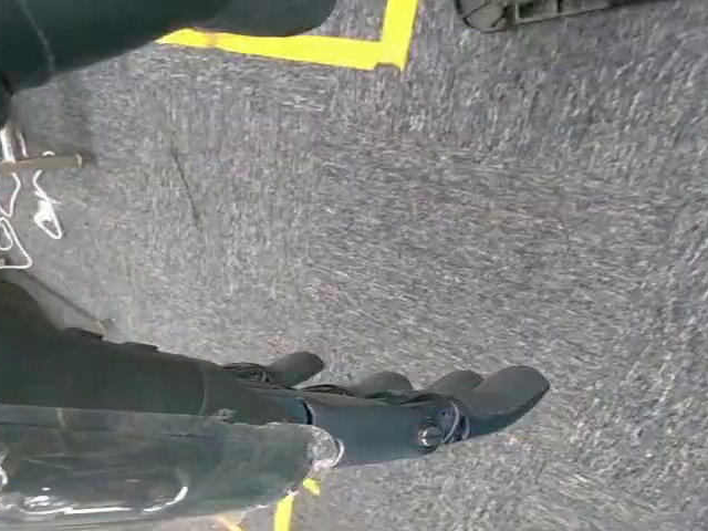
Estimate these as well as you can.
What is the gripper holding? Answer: Nothing that can be seen
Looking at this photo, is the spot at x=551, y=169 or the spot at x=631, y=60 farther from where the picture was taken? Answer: spot at x=551, y=169
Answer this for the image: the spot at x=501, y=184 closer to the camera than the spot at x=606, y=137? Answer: Nope.
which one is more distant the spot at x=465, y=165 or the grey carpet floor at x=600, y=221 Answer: spot at x=465, y=165
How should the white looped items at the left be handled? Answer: Gently, without tangling or bending them
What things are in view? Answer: Dark robot hand, grey carpet, yellow floor markings, white looped items, clear plastic cover
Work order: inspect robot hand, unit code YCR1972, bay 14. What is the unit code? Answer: The unit code is YCR1972.
